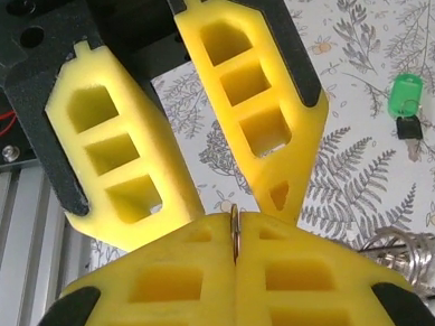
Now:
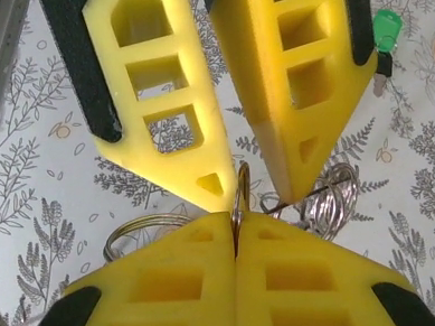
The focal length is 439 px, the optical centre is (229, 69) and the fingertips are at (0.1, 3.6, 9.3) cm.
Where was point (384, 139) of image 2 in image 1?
[430, 203]
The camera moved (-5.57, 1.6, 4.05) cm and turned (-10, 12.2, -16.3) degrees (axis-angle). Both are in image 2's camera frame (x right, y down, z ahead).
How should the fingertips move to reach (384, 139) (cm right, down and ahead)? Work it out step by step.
In image 1: (430, 203)
Lens distortion: small
Corrected for the turn = (430, 203) rotated by (10, -12.2, 16.3) degrees = (291, 151)
Shift in x = 291 − 384 = -93 px
Pixels from centre = 291 − 229 = 62 px
Depth = (focal length × move right − pixels from centre × move ahead) ÷ shift = (439 × (-5.57) − 62 × 4.05) ÷ (-93) = (-2445.23 − 251.1) ÷ (-93) = -2696.33 ÷ (-93) = 29.0 cm
Right of the camera = (x − centre x) × depth ÷ focal length = (384 − 229) × 29.0 ÷ 439 = 10.2 cm
Down from the camera = (y − centre y) × depth ÷ focal length = (139 − 69) × 29.0 ÷ 439 = 4.6 cm
Offset = (right, down, depth) − fingertips = (10.2, 4.6, 29.0) − (0.1, 3.6, 9.3) = (10.1, 1.0, 19.7) cm
Between the fingers? no
